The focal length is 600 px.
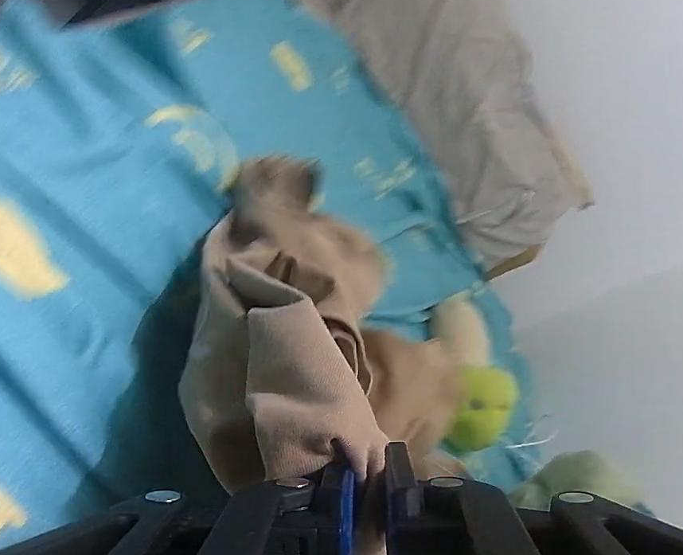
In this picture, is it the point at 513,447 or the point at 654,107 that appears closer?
the point at 513,447

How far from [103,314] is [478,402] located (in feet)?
1.77

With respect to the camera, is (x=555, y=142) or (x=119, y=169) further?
(x=555, y=142)

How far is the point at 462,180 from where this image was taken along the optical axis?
122.1 centimetres

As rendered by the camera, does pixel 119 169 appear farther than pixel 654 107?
No

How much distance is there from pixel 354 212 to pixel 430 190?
0.42 metres

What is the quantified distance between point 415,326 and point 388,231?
13.5 centimetres

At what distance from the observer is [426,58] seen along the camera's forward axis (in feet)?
3.69

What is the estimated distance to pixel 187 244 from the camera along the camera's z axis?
0.36 meters

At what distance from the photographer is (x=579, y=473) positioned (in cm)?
66.4

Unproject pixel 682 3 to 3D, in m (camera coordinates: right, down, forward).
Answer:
(0.840, -0.705, 1.199)

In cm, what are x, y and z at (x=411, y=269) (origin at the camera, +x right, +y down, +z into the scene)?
(9.7, -1.1, 82.9)

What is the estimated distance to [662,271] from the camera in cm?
157.9

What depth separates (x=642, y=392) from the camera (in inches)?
51.67

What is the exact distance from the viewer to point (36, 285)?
25.5 cm

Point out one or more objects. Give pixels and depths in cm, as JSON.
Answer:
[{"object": "tan garment", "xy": [285, 349], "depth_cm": 15.6}]

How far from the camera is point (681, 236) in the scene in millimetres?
1514

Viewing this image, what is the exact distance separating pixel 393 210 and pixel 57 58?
1.905 feet
